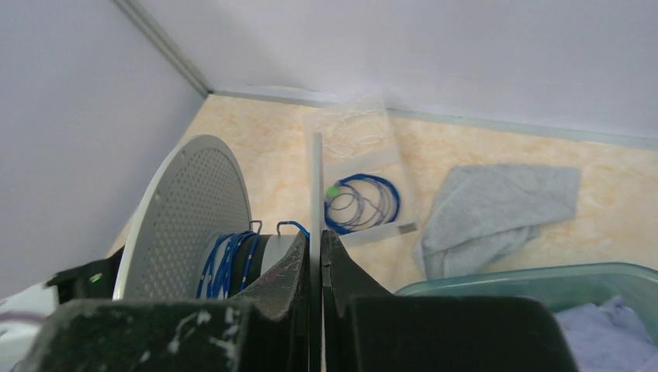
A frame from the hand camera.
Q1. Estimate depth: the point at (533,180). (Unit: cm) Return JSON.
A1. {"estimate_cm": 53.8}

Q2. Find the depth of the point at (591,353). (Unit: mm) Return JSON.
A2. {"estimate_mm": 360}

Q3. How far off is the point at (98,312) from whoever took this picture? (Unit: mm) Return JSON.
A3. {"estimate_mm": 33}

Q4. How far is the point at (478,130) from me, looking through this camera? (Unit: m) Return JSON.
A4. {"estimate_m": 0.622}

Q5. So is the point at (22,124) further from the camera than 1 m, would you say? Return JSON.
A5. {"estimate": false}

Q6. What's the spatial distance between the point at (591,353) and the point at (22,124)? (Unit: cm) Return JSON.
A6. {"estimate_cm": 97.7}

